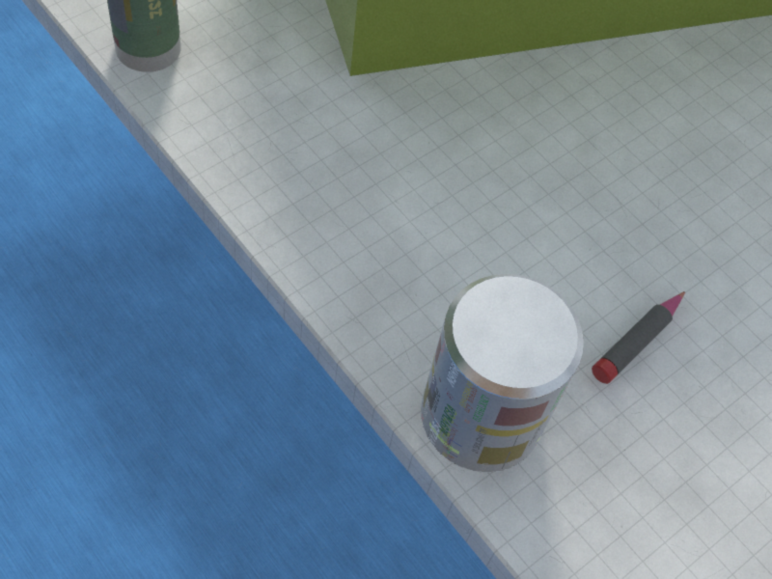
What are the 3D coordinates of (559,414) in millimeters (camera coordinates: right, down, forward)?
(106, 76, 690)

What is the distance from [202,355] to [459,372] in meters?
0.836

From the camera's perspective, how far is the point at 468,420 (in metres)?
0.610

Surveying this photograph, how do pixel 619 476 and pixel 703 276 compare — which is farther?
pixel 703 276

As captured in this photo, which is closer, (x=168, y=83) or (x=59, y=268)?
(x=168, y=83)

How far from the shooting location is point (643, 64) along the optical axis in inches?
33.18

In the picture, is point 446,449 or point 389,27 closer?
point 446,449

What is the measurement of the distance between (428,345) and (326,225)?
0.109 metres

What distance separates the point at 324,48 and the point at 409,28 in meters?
0.072

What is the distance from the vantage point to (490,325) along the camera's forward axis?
0.590 m

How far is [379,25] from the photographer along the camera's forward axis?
77.3 centimetres

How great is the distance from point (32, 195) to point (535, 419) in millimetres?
1035

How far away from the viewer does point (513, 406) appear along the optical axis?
1.912 feet

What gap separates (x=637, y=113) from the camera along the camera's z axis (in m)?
0.818

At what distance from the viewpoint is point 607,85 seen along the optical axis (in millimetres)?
829

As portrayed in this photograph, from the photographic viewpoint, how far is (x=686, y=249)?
2.496 ft

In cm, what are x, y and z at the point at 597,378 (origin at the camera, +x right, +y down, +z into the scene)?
(13.1, 5.5, 70.2)
